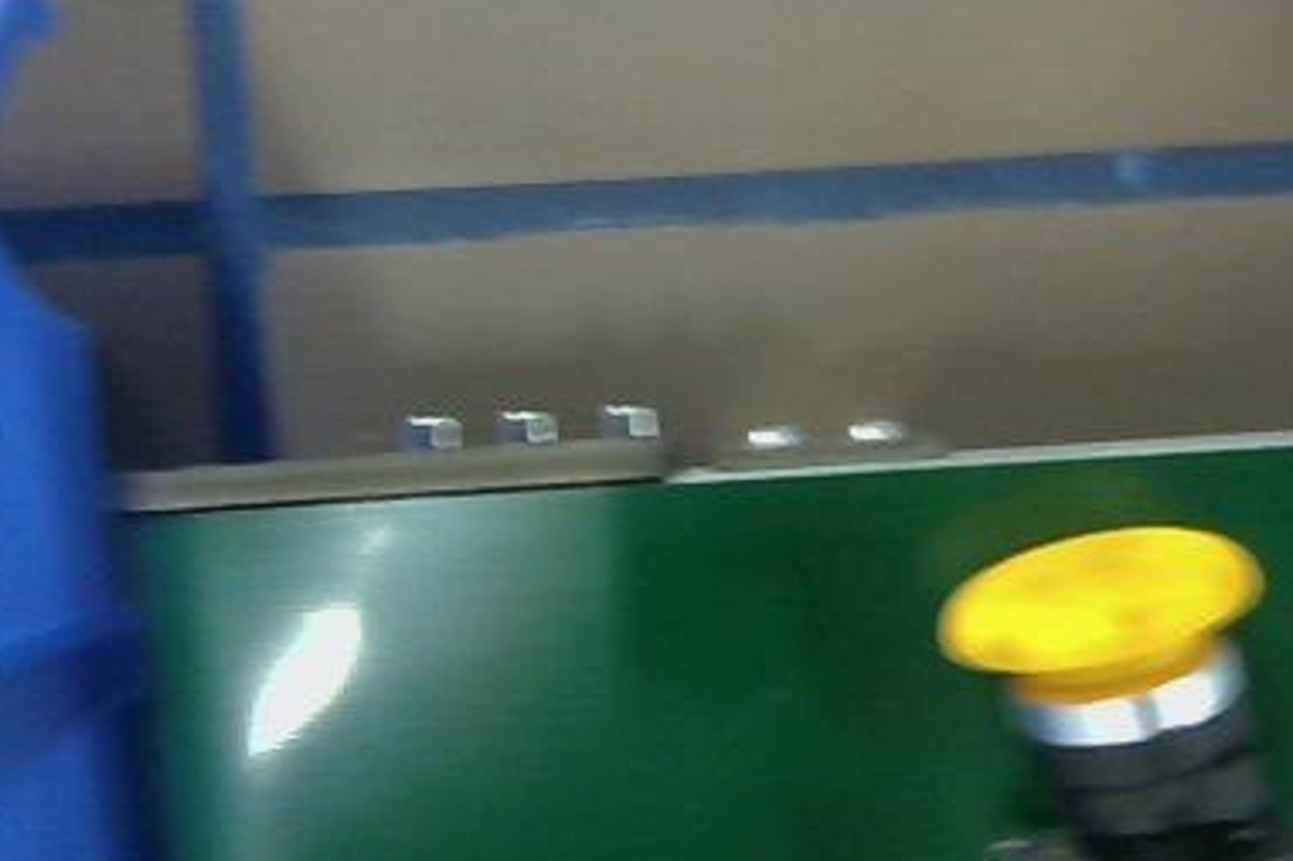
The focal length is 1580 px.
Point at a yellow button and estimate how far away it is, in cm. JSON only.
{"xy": [1100, 614], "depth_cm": 21.8}
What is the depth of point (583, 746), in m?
0.225
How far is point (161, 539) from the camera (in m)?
0.224
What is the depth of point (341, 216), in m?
0.295
